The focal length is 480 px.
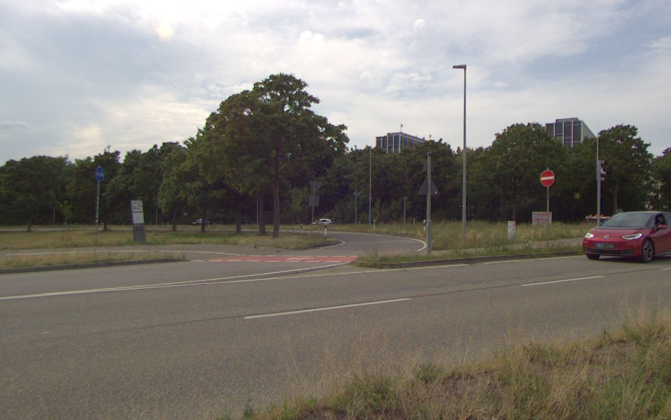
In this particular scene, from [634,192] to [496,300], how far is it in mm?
66777

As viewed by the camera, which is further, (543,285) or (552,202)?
(552,202)

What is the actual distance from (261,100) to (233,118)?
2.04 meters

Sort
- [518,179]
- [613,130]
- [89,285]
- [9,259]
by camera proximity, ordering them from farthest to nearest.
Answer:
[518,179] > [613,130] > [9,259] > [89,285]

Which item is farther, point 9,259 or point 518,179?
point 518,179

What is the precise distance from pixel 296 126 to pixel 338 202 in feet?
164

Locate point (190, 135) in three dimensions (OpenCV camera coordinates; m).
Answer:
(-16.30, -8.03, 52.81)

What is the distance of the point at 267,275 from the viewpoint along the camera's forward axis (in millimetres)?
11202

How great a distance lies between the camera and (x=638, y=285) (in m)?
9.55

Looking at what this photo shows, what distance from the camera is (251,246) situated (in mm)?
21848

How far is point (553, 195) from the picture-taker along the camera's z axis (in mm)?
66641

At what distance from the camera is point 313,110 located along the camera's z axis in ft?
107

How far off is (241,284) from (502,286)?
16.7ft

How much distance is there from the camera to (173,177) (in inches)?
2063

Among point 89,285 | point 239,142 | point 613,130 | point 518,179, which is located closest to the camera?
point 89,285

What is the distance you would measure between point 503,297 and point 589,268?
531 cm

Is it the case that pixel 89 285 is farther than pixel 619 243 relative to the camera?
No

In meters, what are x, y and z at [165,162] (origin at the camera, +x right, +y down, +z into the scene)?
(-21.85, -5.78, 60.24)

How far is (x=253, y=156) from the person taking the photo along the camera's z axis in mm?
29942

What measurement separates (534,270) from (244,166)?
1979cm

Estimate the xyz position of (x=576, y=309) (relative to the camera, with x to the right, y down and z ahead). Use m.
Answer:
(3.58, 1.41, 7.28)

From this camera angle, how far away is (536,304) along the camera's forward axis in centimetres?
757

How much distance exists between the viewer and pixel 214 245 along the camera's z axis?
21.2 metres
